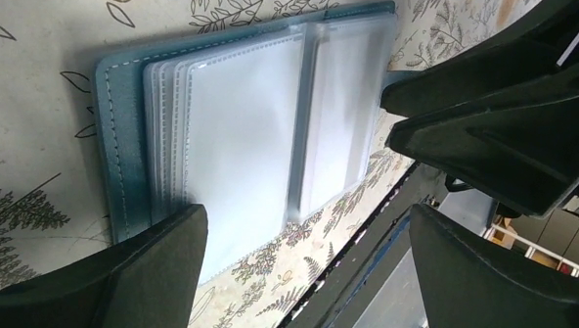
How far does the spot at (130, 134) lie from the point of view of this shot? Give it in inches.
Looking through the camera, the spot at (130, 134) is about 4.9in away.

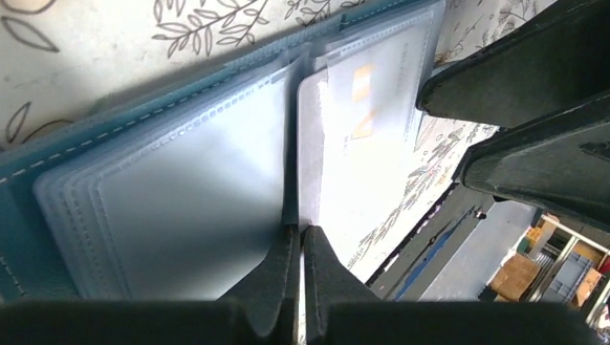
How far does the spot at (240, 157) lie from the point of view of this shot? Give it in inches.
Looking through the camera, the spot at (240, 157) is about 4.6in away.

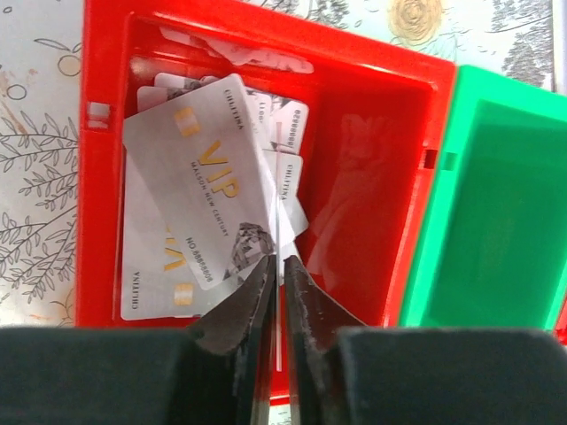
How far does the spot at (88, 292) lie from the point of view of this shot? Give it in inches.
Looking through the camera, the spot at (88, 292) is about 4.2in away.

